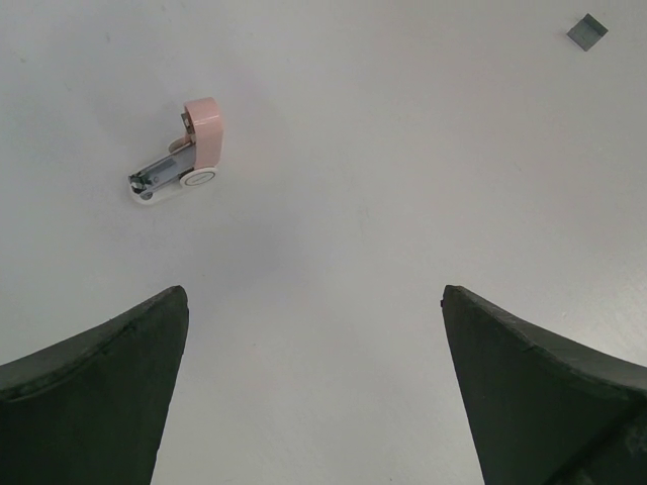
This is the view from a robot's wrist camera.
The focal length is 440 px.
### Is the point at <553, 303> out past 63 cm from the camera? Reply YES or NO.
NO

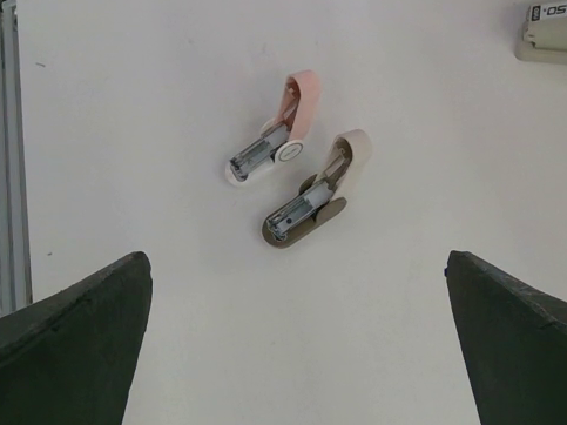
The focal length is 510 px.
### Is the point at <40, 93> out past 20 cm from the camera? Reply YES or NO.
YES

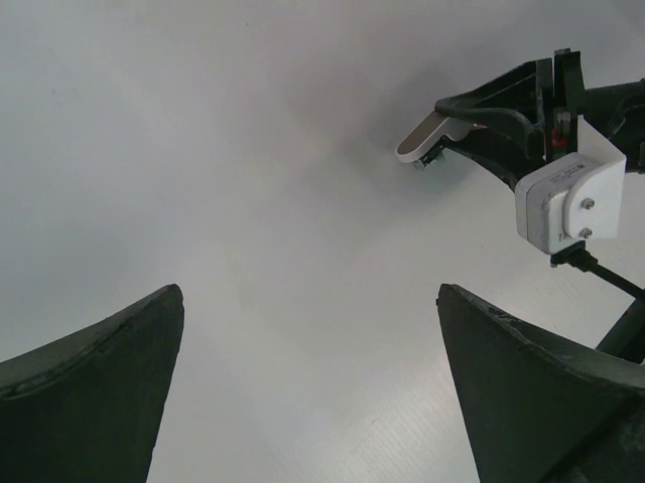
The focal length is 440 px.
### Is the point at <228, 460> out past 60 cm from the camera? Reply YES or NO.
NO

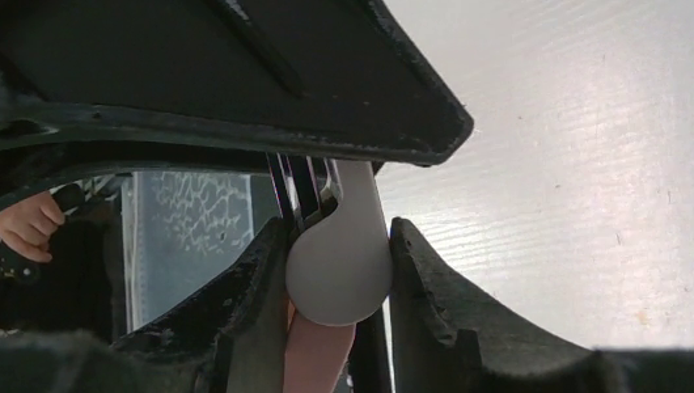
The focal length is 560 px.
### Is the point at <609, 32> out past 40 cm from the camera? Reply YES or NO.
NO

